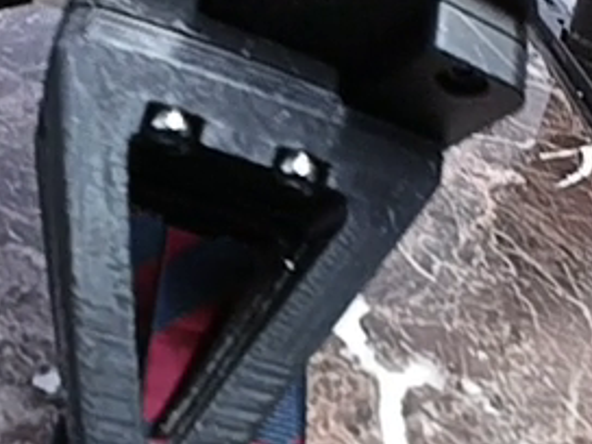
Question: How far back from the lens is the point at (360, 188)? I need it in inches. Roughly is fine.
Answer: Roughly 5 inches

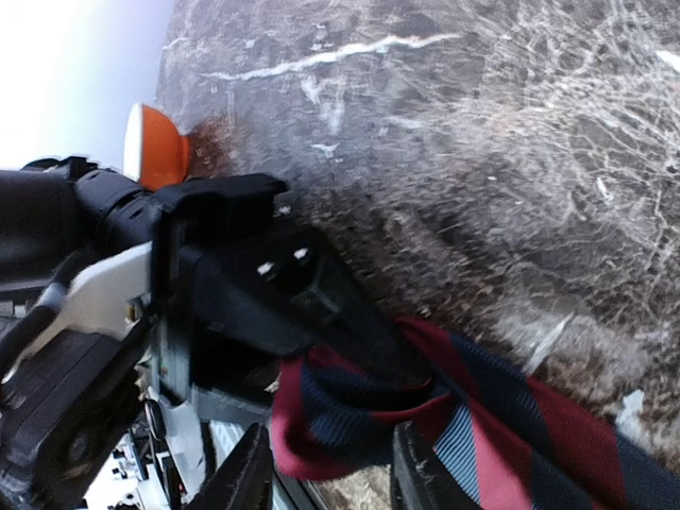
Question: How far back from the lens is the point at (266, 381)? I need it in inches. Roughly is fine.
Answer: Roughly 6 inches

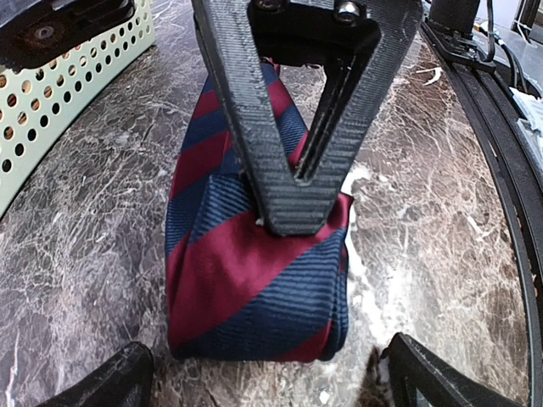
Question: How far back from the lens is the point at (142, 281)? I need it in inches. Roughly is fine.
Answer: Roughly 5 inches

